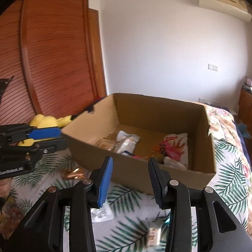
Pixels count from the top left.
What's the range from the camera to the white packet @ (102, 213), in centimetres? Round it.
19 cm.
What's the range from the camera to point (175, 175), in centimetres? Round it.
15 cm.
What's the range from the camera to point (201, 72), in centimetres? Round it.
145 cm.
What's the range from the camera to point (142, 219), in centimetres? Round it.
18 cm.
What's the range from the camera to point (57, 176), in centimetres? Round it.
27 cm.
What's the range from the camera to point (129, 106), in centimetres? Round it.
40 cm.
